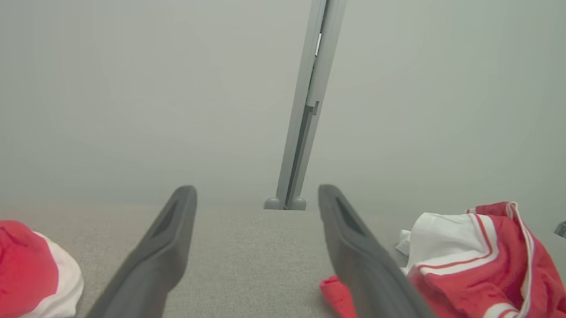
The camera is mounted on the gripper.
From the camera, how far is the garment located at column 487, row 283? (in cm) 25.3 centimetres
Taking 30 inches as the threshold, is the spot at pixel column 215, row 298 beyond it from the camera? no
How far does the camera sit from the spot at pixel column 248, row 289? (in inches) 11.6 inches
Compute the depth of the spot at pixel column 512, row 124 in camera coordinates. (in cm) 86.1 centimetres
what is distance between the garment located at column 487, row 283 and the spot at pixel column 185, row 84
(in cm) 60.8 centimetres
